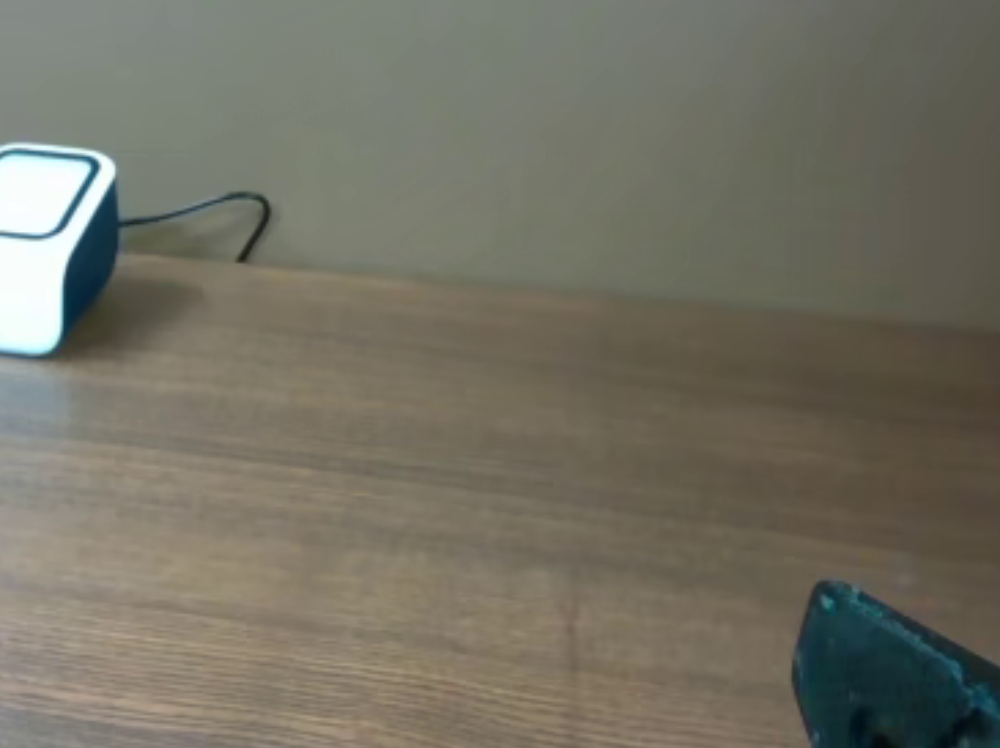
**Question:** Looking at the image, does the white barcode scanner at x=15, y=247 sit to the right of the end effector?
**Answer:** no

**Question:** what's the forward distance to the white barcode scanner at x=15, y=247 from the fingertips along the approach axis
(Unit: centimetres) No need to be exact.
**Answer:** approx. 39 centimetres

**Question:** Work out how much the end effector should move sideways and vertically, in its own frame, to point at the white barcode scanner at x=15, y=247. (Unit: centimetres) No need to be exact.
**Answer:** 20 centimetres to the left, then 11 centimetres down

